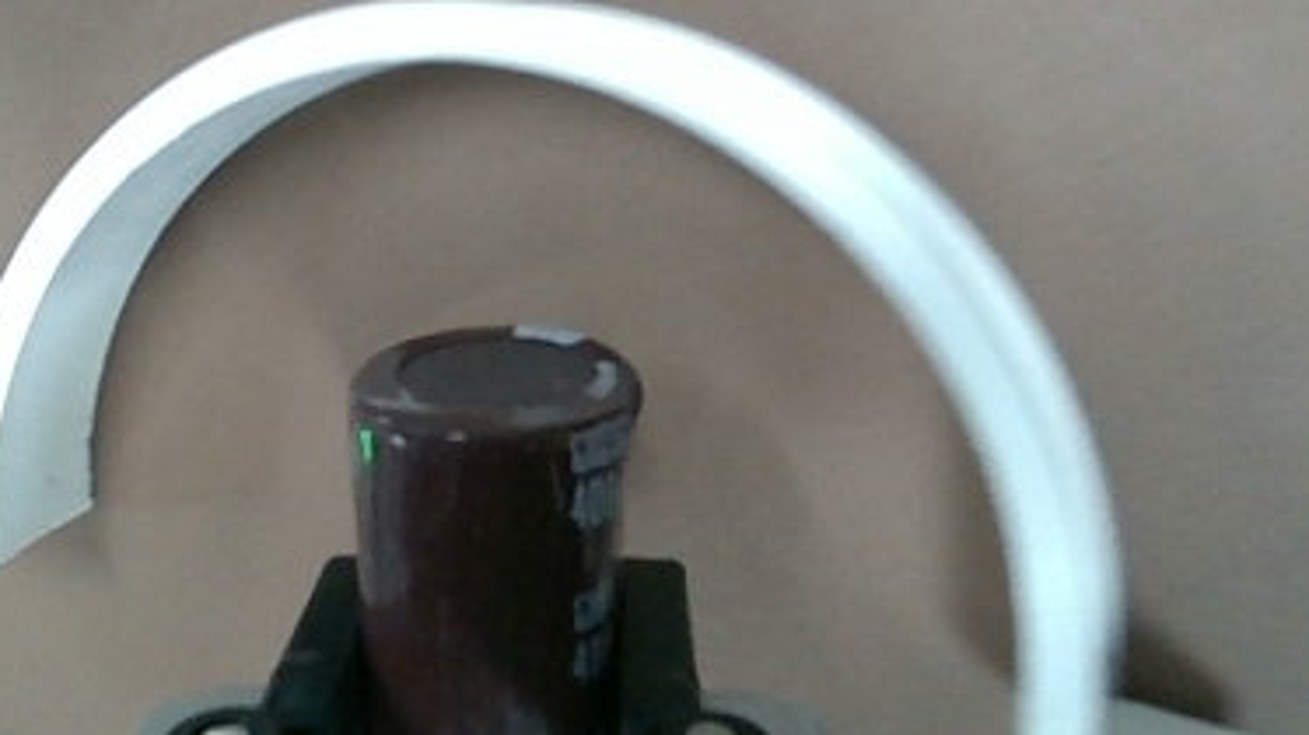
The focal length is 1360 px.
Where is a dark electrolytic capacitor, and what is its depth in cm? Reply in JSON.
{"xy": [495, 635], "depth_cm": 12.8}
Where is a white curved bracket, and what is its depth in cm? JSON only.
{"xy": [505, 33], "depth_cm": 16.7}
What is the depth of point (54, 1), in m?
0.214
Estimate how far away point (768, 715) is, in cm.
14.4
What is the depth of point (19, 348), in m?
0.195
